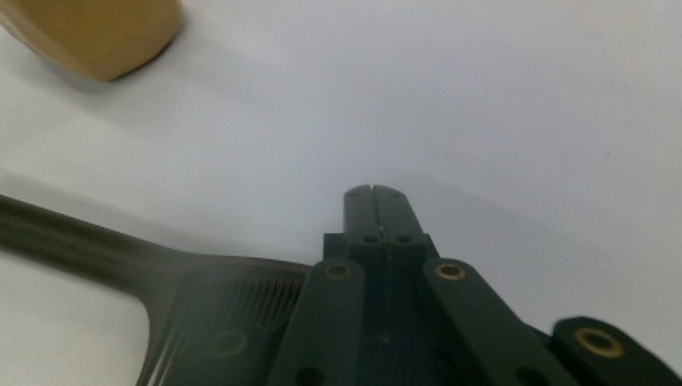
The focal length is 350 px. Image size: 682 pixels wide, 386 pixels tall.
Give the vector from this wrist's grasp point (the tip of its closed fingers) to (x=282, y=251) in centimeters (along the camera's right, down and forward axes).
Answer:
(-3.0, 1.6, 1.8)

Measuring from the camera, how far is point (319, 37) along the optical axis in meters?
0.17

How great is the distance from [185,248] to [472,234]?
107 millimetres

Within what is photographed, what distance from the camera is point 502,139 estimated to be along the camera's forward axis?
0.14 metres

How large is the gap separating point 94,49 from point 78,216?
0.07 meters

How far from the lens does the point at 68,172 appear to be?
5.85 inches

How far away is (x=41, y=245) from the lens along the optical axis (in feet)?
0.39

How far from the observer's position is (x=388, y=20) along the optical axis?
169 mm

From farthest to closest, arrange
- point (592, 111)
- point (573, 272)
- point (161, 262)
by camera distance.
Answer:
point (592, 111) → point (573, 272) → point (161, 262)

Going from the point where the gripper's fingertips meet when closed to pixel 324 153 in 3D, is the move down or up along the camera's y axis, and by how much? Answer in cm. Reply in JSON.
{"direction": "up", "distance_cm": 2.2}

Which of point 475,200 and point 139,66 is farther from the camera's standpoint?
point 139,66

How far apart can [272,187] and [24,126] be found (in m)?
0.12

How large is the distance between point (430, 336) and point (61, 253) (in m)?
0.12

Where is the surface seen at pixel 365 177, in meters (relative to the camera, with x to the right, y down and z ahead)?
(0.010, -0.006, 0.139)

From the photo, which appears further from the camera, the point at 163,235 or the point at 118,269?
the point at 163,235

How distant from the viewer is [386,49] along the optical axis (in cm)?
16.2

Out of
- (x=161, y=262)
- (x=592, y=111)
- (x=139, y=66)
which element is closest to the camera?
(x=161, y=262)

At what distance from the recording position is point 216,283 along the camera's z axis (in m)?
0.09

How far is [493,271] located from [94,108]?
184 mm

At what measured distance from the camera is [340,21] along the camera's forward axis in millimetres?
171

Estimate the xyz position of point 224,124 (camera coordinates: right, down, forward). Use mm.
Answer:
(-51, -30, 152)

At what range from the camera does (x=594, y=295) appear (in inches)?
4.60

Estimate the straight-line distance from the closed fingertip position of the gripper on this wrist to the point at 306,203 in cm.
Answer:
3.3

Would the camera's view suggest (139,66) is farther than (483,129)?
Yes

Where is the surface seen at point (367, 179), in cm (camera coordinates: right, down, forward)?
(1.1, -0.5, 13.8)

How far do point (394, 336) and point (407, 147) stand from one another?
0.272 feet

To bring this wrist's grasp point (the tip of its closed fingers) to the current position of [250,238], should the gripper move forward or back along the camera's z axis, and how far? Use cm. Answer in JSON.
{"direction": "forward", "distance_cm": 2.0}
